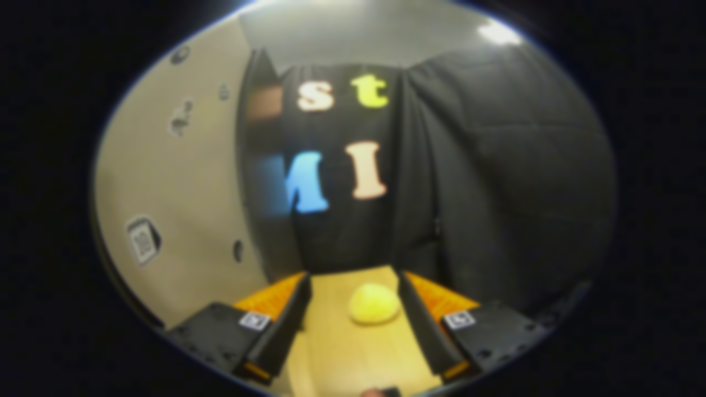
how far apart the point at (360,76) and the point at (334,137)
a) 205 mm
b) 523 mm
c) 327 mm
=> b
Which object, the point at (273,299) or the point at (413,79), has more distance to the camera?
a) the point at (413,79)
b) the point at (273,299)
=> a
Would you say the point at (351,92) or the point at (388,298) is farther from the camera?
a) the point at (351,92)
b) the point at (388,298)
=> a
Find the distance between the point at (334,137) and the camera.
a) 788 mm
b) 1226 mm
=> a
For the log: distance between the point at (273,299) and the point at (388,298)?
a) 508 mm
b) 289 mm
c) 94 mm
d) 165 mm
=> a
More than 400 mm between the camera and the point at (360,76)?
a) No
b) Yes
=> b
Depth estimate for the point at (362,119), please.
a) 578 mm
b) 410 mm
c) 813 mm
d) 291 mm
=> c
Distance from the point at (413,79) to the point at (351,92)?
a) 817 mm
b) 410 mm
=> b
